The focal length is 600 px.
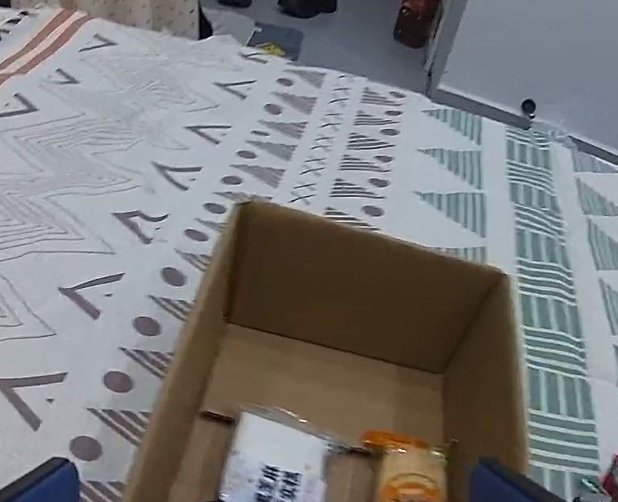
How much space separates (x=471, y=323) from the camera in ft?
1.086

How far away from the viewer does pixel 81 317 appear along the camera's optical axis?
0.354 m

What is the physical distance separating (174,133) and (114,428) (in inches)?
12.46

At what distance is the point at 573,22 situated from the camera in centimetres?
137.2

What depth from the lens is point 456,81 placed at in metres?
1.586

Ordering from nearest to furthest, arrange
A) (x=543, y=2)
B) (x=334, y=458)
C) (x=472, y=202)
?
(x=334, y=458)
(x=472, y=202)
(x=543, y=2)

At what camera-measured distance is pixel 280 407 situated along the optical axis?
32.5 centimetres

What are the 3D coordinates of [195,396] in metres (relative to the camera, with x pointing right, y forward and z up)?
(-0.057, 0.291, -0.073)

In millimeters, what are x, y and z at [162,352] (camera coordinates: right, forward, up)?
(-87, 345, -60)

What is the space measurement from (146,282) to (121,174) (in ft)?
0.429

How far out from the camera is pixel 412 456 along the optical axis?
288mm

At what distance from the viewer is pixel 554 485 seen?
0.330 meters

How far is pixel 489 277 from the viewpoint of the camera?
30.9cm

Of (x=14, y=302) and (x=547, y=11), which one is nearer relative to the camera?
(x=14, y=302)

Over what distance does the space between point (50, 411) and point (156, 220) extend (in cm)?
18.1

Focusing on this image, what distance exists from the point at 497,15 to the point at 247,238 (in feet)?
4.496

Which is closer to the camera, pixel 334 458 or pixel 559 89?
pixel 334 458
